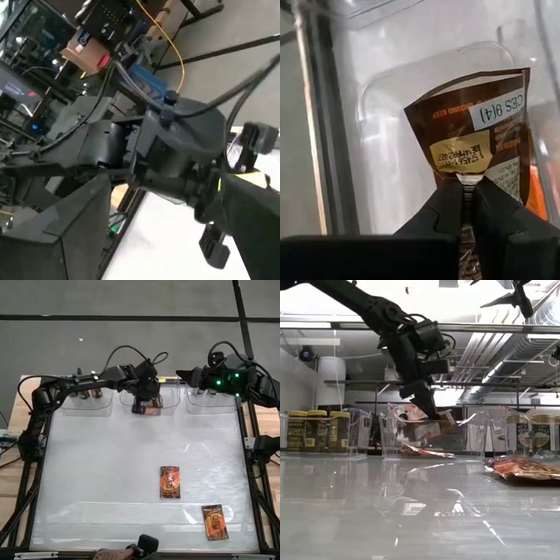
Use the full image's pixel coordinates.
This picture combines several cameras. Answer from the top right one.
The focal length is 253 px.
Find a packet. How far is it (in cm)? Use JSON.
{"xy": [477, 140], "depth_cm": 9.7}
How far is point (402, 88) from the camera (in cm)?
22.5
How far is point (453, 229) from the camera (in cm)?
6.1
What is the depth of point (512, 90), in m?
0.100
